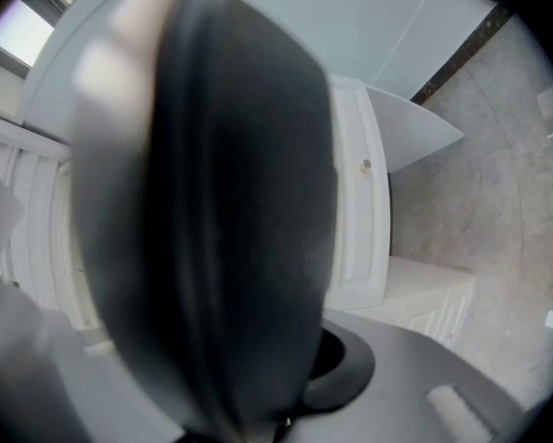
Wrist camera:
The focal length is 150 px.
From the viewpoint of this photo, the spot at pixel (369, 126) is 28.9 cm away.
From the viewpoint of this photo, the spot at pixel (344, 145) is 28.3 cm away.
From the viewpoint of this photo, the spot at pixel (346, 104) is 29.1 cm away.
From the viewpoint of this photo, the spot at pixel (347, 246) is 27.5 cm away.
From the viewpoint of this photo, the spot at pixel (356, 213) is 27.8 cm away.
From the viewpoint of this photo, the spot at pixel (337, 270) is 27.3 cm away.
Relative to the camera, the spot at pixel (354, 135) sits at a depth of 28.6 cm.
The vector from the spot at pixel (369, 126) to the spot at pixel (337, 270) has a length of 34.0 cm.
